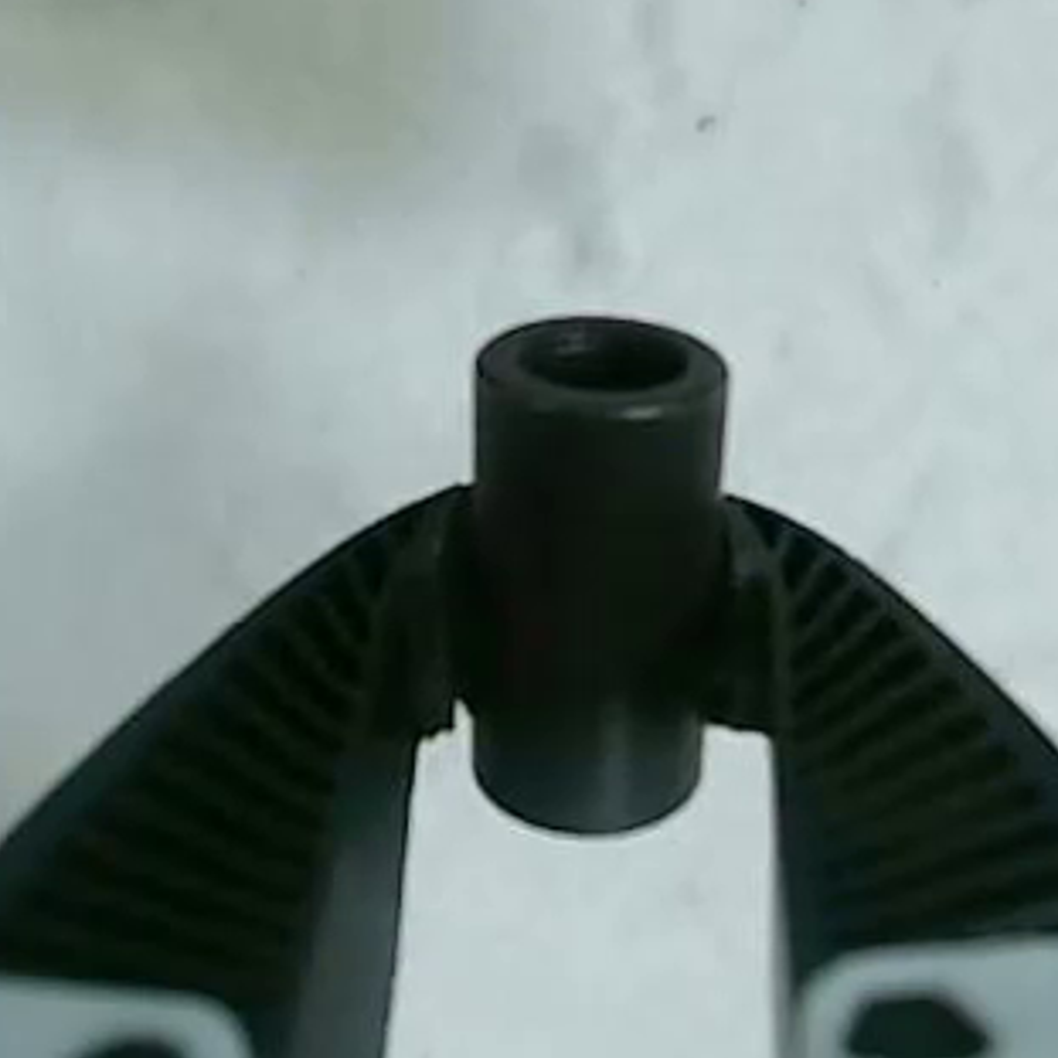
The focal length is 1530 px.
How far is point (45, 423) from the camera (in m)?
0.17
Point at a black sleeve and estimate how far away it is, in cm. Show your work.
Location: (600, 409)
Edges: (569, 831), (616, 319)
Span in the image = sqrt((616 - 569)^2 + (831 - 319)^2) = 514 px
Real span: about 4.1 cm
Distance = focal length * real span / span in the image = 1530 * 4.1 / 514 = 12.2 cm
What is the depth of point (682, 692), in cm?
12.1
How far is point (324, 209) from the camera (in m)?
0.16
